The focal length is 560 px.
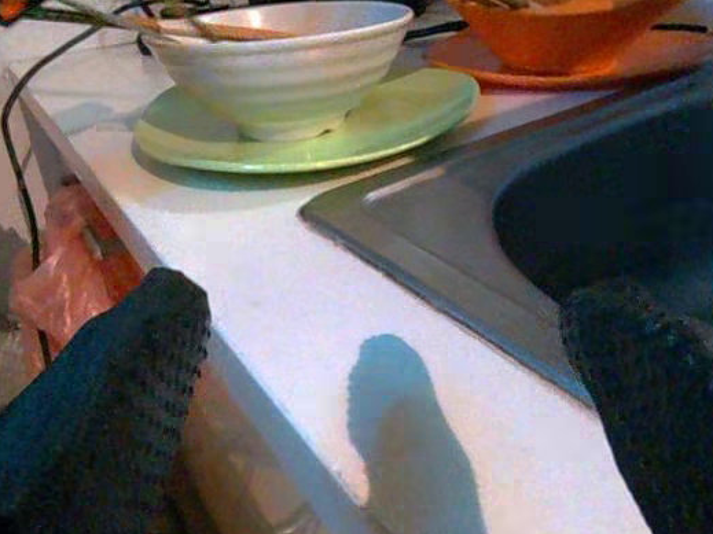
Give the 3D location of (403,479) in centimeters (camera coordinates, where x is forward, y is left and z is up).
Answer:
(13.4, -1.1, -5.2)

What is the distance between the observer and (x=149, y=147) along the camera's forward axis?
0.32 metres

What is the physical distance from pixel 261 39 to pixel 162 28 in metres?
0.06

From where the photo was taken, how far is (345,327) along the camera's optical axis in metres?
0.19

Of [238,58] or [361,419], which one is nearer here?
[361,419]

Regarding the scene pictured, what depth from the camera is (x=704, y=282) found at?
433 mm

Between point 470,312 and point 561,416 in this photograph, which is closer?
point 561,416

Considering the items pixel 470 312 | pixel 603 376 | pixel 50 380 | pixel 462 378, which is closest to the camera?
pixel 50 380

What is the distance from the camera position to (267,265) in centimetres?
22.5

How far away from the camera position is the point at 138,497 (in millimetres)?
72

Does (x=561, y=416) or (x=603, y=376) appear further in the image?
(x=561, y=416)

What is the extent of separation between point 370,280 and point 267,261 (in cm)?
4.7

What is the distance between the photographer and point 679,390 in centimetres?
7.1

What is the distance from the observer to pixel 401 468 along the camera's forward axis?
5.39 inches

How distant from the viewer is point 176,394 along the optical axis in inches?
3.32

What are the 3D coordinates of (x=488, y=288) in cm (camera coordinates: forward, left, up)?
(19.5, -4.6, -0.8)

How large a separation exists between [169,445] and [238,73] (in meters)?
0.23

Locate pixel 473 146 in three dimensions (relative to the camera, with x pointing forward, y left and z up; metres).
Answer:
(0.310, -0.066, 0.069)

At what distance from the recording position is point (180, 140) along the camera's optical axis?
0.34 m

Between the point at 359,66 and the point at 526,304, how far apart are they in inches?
6.63

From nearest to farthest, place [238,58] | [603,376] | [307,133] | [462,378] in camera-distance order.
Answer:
[603,376] < [462,378] < [238,58] < [307,133]

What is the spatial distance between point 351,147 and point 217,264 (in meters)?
0.12

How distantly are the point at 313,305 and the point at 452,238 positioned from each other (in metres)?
0.07
